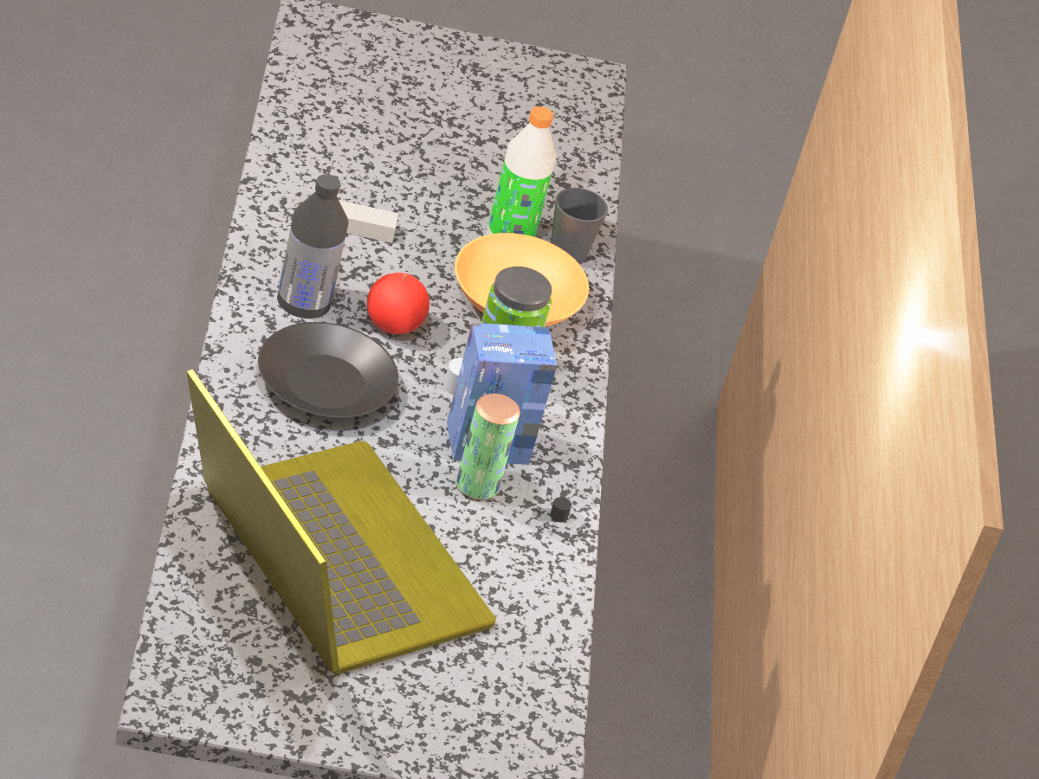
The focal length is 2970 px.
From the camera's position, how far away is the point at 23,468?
435.8cm

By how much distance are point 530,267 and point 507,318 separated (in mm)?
260

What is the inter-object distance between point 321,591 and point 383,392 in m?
0.51

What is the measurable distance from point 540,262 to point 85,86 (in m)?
1.41

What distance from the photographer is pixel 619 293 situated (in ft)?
16.23

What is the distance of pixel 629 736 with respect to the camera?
4.21 metres

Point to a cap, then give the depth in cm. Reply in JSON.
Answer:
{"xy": [560, 509], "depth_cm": 358.7}

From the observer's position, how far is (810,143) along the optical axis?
438.4 cm

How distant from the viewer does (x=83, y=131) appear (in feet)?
16.34

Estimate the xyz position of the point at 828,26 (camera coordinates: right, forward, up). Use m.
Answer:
(0.591, 5.687, 0.695)

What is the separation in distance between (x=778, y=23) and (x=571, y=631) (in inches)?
96.01

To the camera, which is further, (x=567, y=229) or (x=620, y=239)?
(x=620, y=239)

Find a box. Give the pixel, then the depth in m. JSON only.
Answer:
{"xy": [508, 374], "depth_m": 3.558}

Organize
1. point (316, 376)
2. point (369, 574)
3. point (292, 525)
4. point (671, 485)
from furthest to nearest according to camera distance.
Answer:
1. point (671, 485)
2. point (316, 376)
3. point (369, 574)
4. point (292, 525)

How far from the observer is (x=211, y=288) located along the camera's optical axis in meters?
4.75

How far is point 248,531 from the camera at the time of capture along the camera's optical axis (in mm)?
3415

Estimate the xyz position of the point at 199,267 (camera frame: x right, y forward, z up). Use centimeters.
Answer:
(-51.4, 477.7, 19.6)

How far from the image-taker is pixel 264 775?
4.02 meters

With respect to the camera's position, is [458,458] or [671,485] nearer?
[458,458]
